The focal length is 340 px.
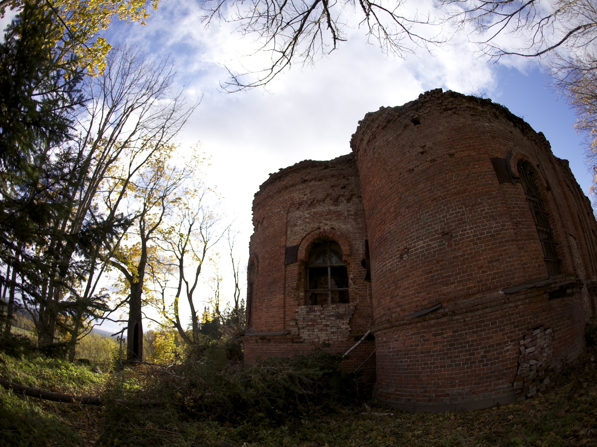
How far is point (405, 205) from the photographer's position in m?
7.25

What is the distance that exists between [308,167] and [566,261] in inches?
291

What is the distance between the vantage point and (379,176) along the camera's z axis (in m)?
8.21

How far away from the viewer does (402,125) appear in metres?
7.92

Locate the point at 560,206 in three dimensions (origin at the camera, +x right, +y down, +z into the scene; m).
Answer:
(6.59, -0.43, 8.49)

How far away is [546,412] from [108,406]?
6.34 meters

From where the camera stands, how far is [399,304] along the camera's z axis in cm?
690

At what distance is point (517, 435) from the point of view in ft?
12.9

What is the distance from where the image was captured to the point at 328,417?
6.35 meters

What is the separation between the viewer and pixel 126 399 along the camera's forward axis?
5.82 meters

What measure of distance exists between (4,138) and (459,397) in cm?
756

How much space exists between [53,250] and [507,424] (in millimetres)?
6605

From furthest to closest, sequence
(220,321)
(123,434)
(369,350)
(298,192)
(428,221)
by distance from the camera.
(220,321), (298,192), (369,350), (428,221), (123,434)

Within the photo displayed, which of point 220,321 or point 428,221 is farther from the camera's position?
point 220,321

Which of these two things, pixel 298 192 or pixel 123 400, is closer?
pixel 123 400

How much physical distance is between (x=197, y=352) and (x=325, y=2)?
12.5m

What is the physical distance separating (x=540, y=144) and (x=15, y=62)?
38.4ft

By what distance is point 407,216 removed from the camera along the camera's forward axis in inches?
282

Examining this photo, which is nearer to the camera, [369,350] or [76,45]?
[76,45]

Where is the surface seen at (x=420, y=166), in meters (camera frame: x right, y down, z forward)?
(2.60, -1.20, 7.22)

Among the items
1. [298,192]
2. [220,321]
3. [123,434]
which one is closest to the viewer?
[123,434]

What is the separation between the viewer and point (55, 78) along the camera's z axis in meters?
5.09

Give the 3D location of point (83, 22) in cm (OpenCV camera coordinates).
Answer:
(-516, -484, 838)
